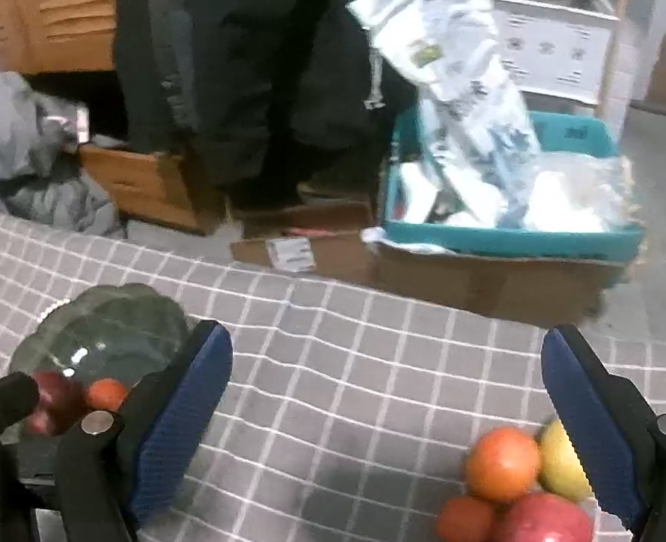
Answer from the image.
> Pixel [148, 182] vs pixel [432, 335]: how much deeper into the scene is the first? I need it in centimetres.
54.9 centimetres
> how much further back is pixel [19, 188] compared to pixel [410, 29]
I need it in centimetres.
35.5 centimetres
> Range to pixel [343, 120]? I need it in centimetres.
67.2 centimetres
